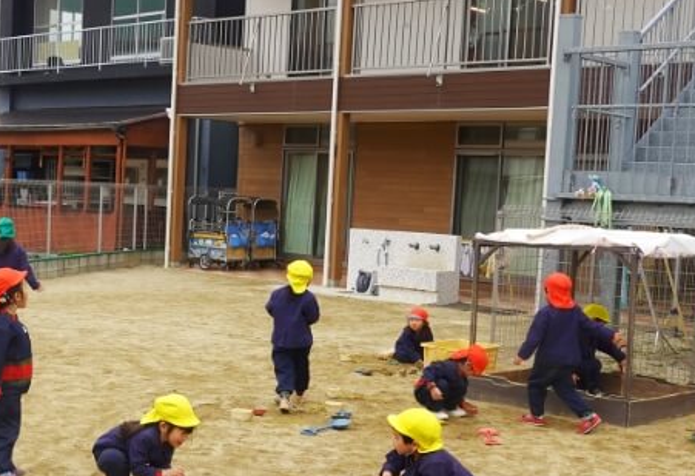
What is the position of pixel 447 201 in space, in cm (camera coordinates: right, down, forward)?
(188, -69, 1904)

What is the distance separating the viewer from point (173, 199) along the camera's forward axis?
20.8 meters

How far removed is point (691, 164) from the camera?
10.9 m

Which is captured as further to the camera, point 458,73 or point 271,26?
point 271,26

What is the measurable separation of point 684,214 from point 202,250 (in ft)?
38.7

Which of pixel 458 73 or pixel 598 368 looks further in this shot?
pixel 458 73

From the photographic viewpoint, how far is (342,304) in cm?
1597

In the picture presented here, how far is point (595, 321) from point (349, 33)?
10.1 meters

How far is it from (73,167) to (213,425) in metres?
19.5

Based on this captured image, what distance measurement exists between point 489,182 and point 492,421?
416 inches

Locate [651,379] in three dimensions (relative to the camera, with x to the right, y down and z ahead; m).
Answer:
(2.87, 1.34, 9.61)

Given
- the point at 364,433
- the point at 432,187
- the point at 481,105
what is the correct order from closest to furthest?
the point at 364,433 → the point at 481,105 → the point at 432,187

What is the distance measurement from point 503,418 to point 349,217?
1250 centimetres

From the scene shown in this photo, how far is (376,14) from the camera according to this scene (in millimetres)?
19557

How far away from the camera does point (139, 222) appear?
21415mm

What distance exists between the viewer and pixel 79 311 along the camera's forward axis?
46.4 feet

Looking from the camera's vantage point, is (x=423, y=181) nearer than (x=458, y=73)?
No

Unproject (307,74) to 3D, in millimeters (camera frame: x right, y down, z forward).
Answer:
(-833, -3394, 21035)

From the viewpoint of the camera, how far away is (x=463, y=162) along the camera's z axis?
62.2 feet

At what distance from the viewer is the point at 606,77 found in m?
12.8

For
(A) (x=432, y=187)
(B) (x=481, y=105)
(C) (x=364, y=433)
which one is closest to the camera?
(C) (x=364, y=433)

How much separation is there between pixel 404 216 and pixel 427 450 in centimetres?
1449

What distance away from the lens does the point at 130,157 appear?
79.7 feet
